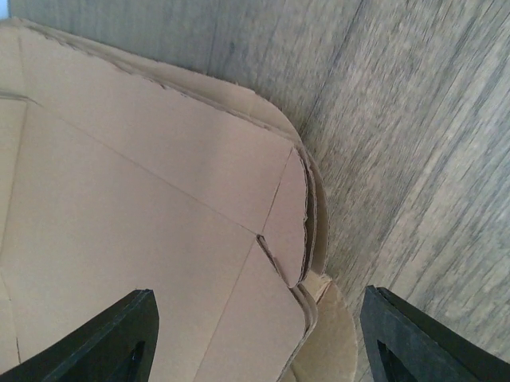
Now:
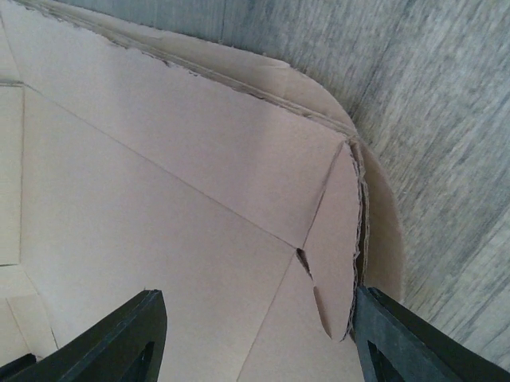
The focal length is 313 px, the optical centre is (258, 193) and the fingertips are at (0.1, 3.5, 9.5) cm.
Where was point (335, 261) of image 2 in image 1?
[289, 229]
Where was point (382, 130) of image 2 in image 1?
[322, 142]
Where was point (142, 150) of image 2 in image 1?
[132, 156]
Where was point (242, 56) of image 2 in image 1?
[220, 84]
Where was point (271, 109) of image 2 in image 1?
[241, 123]
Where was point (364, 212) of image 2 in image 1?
[311, 189]
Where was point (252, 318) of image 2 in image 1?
[219, 297]
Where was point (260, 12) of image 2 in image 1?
[238, 55]
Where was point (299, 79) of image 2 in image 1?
[261, 102]
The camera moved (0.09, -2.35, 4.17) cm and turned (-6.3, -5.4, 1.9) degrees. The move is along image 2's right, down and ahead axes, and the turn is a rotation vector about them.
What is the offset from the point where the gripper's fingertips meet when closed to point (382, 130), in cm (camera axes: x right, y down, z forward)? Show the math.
Match in image 1: (322, 142)
Lens distortion: small
Without the rotation = (322, 142) rotated by (6.3, 5.4, -1.9) degrees = (353, 101)
Disparity in x = 353 − 382 = -29 px
Pixels from centre = 353 − 258 = 95 px
Depth = (focal length × move right − pixels from centre × move ahead) ÷ disparity = (313 × 0.09 − 95 × 4.17) ÷ (-29) = (28.17 − 396.15) ÷ (-29) = -367.98 ÷ (-29) = 12.7 cm
Right of the camera = (x − centre x) × depth ÷ focal length = (382 − 258) × 12.7 ÷ 313 = 5.0 cm
Down from the camera = (y − centre y) × depth ÷ focal length = (130 − 193) × 12.7 ÷ 313 = -2.6 cm
From the fingertips = (right, down, depth) − fingertips = (5.0, -2.6, 12.7) − (0.1, 3.5, 9.5) = (4.9, -6.1, 3.2) cm
Is that point where the fingertips would close? no
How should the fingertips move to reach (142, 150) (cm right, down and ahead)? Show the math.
Match in image 1: (132, 156)
Lens distortion: small
Without the rotation = (132, 156) rotated by (6.3, 5.4, -1.9) degrees = (162, 126)
Disparity in y = 126 − 150 = -24 px
Pixels from centre = 126 − 193 = -67 px
Depth = (focal length × move down − pixels from centre × move ahead) ÷ disparity = (313 × (-2.35) − (-67) × 4.17) ÷ (-24) = (-735.55 − (-279.39)) ÷ (-24) = -456.16 ÷ (-24) = 19.0 cm
Right of the camera = (x − centre x) × depth ÷ focal length = (142 − 258) × 19.0 ÷ 313 = -7.0 cm
Down from the camera = (y − centre y) × depth ÷ focal length = (150 − 193) × 19.0 ÷ 313 = -2.6 cm
From the fingertips = (right, down, depth) − fingertips = (-7.0, -2.6, 19.0) − (0.1, 3.5, 9.5) = (-7.1, -6.1, 9.5) cm
Is that point where the fingertips would close? no
